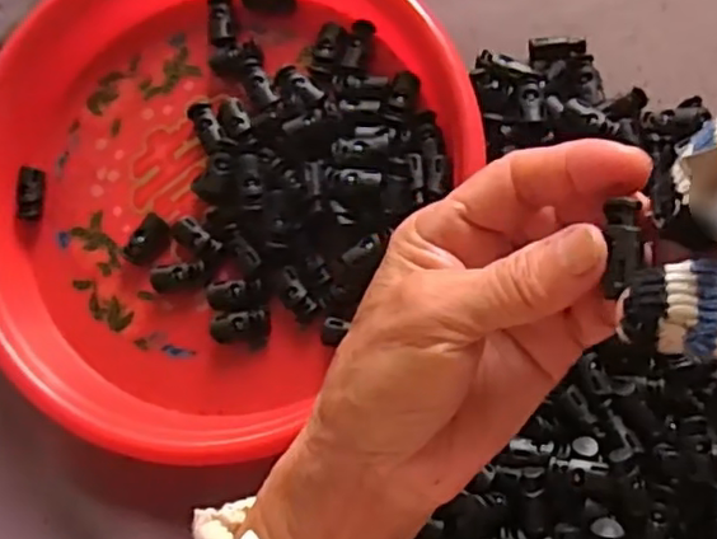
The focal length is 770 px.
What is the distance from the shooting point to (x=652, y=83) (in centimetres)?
36.5

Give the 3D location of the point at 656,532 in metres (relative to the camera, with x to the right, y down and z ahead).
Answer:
(0.127, 0.112, 0.310)

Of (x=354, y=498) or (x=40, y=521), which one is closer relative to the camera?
(x=354, y=498)

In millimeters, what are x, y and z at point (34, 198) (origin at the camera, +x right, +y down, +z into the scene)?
(-165, -36, 426)

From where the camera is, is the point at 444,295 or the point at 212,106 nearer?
the point at 444,295

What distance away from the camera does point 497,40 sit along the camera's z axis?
1.259 feet

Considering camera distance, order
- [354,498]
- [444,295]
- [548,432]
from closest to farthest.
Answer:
1. [444,295]
2. [354,498]
3. [548,432]

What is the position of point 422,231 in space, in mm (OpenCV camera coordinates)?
(20, -11, 239)

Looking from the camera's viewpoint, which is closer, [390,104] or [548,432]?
[548,432]

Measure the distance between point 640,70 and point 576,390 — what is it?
0.528 feet

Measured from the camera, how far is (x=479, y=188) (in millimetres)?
233

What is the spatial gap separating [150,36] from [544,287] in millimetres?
303

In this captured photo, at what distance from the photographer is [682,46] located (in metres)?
0.36

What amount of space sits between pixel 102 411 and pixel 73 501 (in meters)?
0.05

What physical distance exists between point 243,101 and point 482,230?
0.21 meters

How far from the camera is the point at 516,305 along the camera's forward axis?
0.692 feet

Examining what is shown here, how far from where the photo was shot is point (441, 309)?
212mm

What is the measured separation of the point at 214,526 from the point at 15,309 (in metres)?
0.20

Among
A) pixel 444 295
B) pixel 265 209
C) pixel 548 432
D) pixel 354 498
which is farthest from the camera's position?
pixel 265 209

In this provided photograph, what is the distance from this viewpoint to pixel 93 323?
0.41 meters

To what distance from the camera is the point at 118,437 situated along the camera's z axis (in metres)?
0.38

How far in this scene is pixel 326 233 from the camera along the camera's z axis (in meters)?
0.37

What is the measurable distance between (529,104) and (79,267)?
243mm
